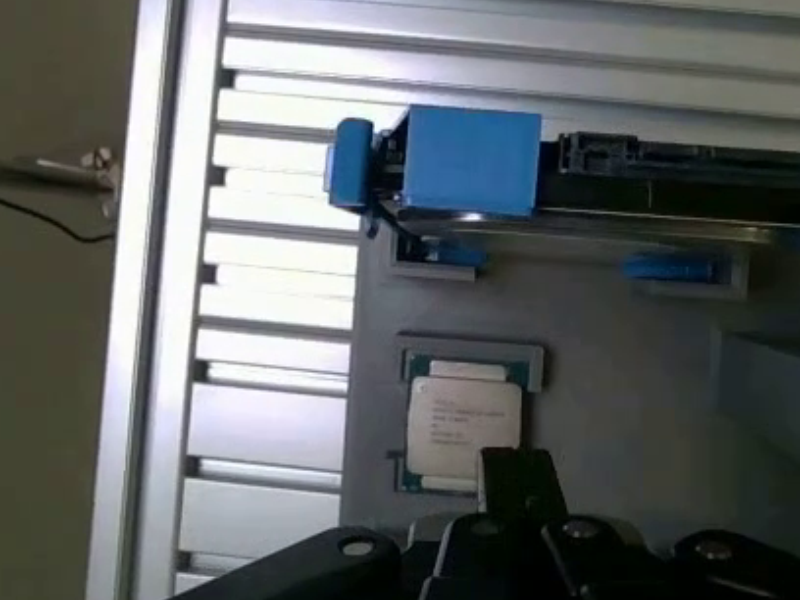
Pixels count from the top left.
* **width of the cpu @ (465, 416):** 4.3 cm.
